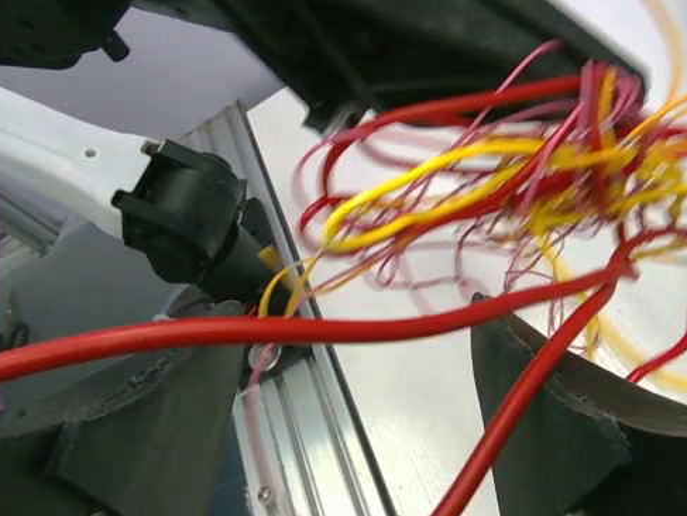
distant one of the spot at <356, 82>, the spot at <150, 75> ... the spot at <150, 75>
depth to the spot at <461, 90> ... 17.2 cm
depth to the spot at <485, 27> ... 14.8 cm
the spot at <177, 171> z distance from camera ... 40.0 cm
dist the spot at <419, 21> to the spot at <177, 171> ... 29.1 cm
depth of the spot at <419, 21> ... 14.4 cm
